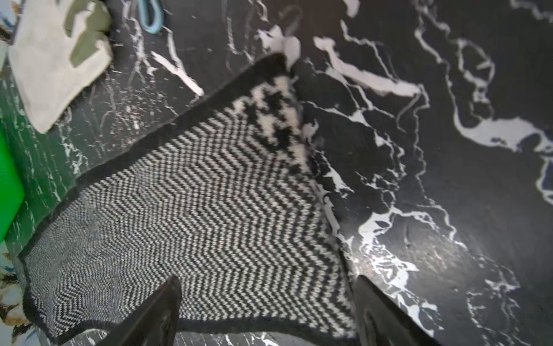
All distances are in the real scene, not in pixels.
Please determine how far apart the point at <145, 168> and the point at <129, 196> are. 5.1cm
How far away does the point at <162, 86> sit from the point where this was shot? 20.4cm
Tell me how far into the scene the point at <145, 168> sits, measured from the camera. 23.2cm
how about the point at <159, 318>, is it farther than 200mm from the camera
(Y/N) N
